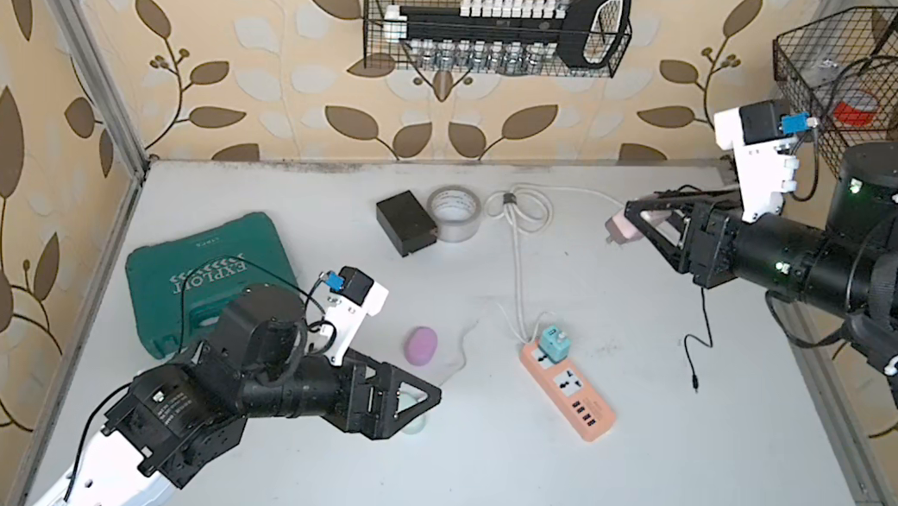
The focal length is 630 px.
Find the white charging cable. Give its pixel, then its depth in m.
(495, 322), 0.998 m
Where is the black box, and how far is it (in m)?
(411, 228), 1.079 m
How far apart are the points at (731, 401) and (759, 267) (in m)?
0.537
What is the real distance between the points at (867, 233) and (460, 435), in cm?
60.3
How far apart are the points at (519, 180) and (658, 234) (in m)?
0.666
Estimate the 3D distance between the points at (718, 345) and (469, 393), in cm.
36.1
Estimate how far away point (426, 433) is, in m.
0.897
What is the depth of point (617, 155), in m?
1.258
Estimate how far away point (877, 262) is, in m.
0.409
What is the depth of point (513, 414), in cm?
91.4
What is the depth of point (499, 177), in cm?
122.5
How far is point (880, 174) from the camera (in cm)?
39.6
